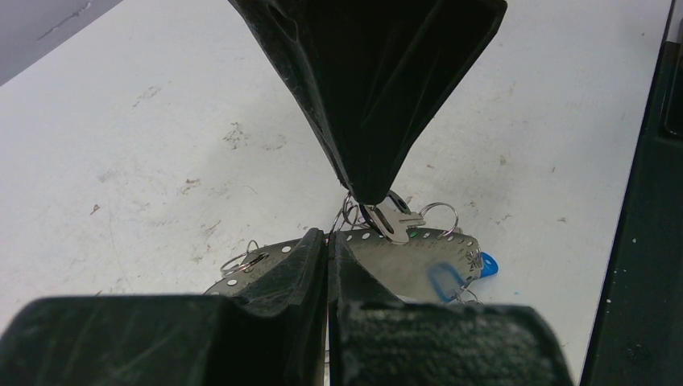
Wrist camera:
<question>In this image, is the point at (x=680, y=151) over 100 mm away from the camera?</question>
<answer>yes</answer>
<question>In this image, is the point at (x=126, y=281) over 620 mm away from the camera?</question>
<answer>no</answer>
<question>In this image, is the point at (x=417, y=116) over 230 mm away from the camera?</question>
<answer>no</answer>
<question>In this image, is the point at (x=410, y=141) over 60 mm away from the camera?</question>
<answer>yes</answer>
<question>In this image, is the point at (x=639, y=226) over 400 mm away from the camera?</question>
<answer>no</answer>
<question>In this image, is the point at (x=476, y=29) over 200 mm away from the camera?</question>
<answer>no</answer>
